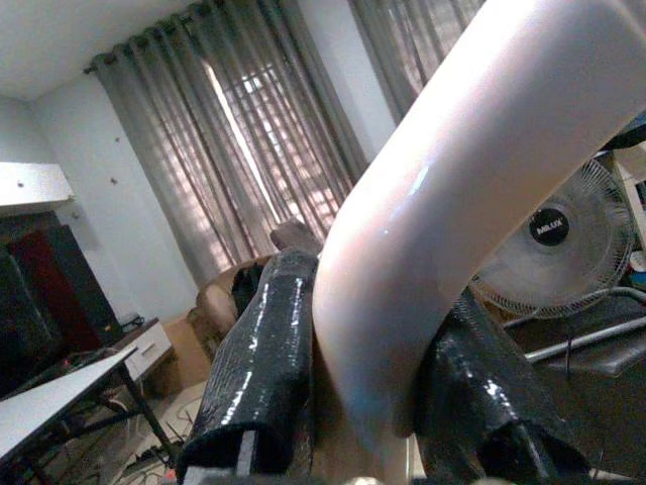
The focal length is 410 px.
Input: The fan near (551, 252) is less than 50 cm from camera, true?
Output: No.
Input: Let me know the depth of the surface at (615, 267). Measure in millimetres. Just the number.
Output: 1007
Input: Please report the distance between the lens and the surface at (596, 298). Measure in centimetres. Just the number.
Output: 101.6
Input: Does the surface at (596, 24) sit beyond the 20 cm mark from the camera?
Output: No.
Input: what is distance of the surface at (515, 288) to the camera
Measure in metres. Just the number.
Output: 1.011
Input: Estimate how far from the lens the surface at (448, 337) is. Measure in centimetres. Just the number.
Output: 6.5
